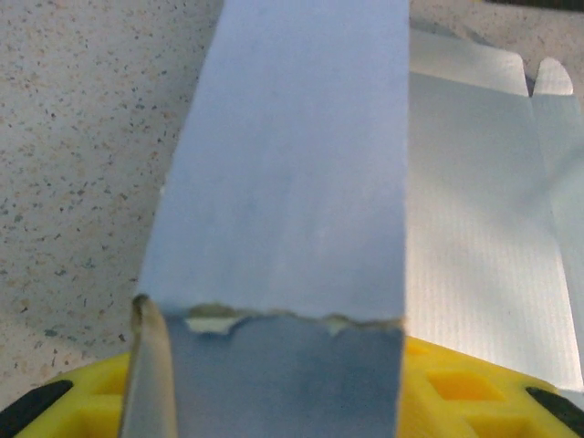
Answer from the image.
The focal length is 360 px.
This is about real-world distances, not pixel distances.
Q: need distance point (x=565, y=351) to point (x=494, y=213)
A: About 3.1 inches.
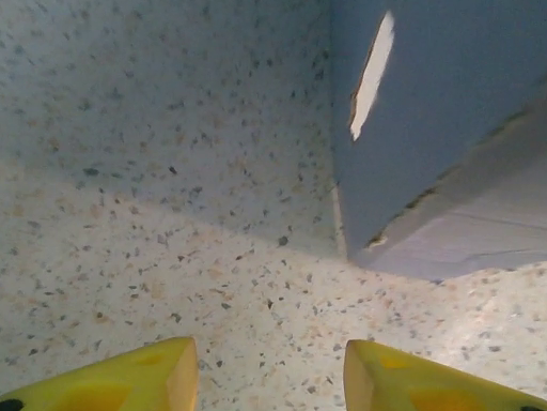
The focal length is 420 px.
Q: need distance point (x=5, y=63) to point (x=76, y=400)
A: About 5.6 inches.
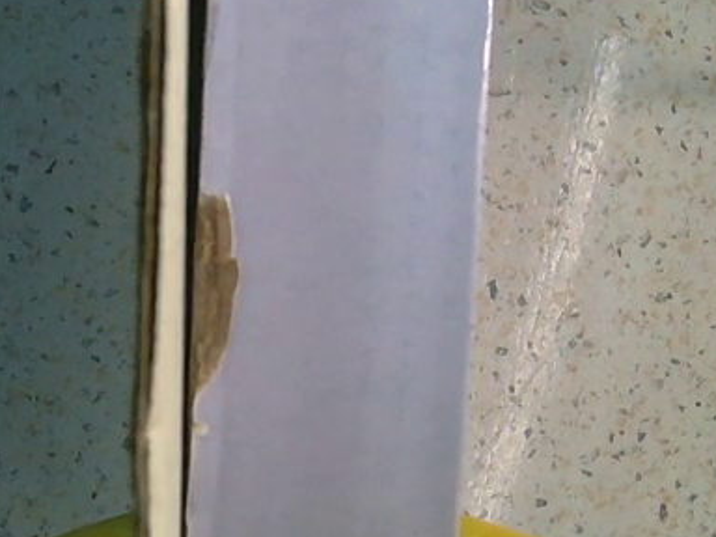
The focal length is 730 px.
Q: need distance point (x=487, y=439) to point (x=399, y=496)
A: About 5.9 inches.
